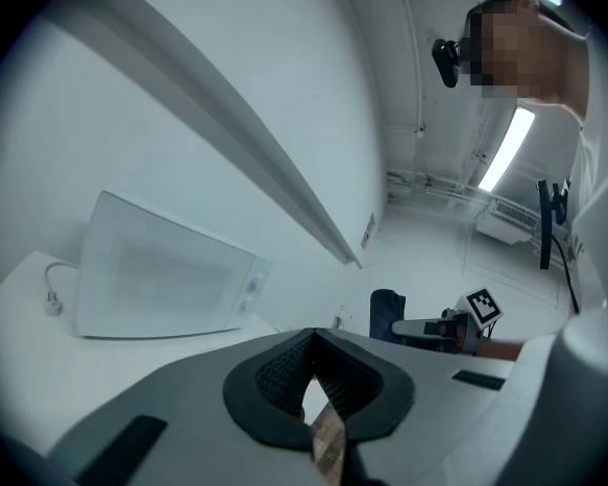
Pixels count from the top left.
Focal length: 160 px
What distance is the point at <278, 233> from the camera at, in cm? 103.9 cm.
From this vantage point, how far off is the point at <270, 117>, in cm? 56.0 cm.
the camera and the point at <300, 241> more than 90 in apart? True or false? False.
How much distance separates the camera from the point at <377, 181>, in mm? 2024 mm.
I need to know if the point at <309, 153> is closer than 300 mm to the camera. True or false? False.
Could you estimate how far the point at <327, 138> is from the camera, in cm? 90.5 cm.
